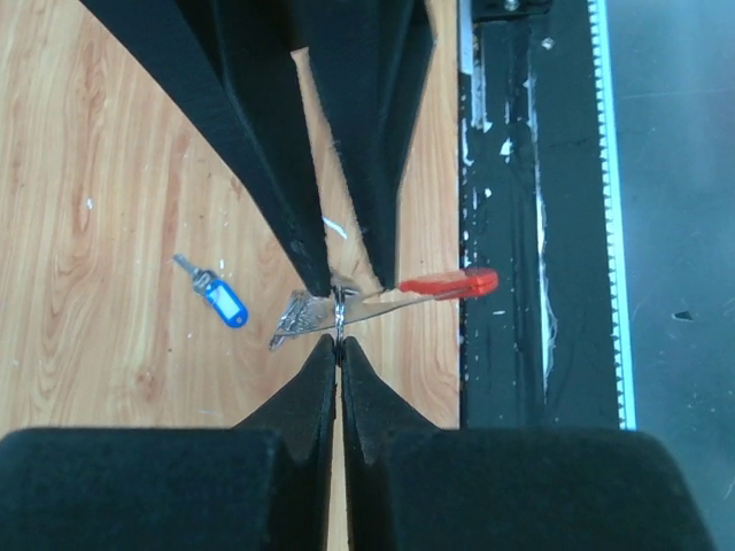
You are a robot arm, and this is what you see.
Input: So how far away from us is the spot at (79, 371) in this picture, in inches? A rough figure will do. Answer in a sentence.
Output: From the viewpoint of this photo, the spot at (79, 371) is 17 in away.
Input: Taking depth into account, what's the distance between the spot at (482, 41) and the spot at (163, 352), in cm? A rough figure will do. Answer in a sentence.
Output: From the spot at (482, 41) to the spot at (163, 352) it is 41 cm.
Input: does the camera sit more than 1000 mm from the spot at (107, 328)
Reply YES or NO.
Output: NO
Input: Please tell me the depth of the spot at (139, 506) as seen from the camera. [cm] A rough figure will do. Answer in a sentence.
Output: The estimated depth of the spot at (139, 506) from the camera is 3 cm.
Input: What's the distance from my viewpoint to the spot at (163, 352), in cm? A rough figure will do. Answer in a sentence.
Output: The spot at (163, 352) appears at a camera distance of 44 cm.
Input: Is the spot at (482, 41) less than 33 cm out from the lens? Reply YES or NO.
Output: NO
